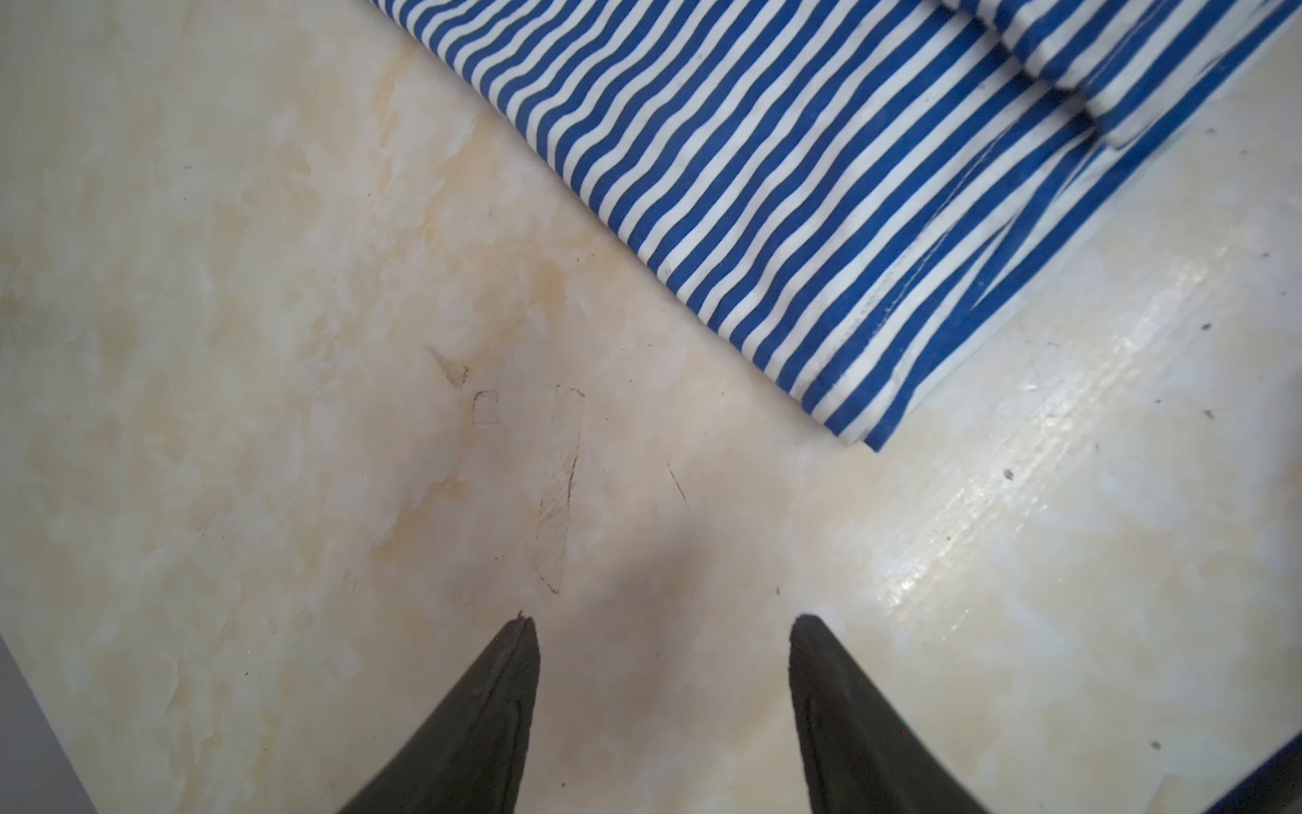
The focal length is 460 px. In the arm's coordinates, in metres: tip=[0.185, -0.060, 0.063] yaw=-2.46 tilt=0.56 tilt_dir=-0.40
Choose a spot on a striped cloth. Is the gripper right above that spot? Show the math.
Striped cloth: at (834, 162)
Going straight down, the gripper lands at: (702, 562)
Gap right in the picture ~ 0.041 m
Gap up in the picture ~ 0.114 m
Picture right, in the arm's axes = (cos(yaw), sin(yaw)) = (cos(-2.46), sin(-2.46)) = (-0.777, -0.630)
Picture up, in the arm's axes = (-sin(yaw), cos(yaw)) = (0.630, -0.777)
Move = gap right * picture right + gap up * picture up = 0.041 * (-0.777, -0.630) + 0.114 * (0.630, -0.777) = (0.040, -0.114) m
New position = tip + move = (0.185, -0.060) + (0.040, -0.114) = (0.225, -0.174) m
Distance to move = sqrt(0.040**2 + (-0.114)**2) = 0.121 m
Lined up (within 0.02 m)? 0.121 >= 0.02, so no
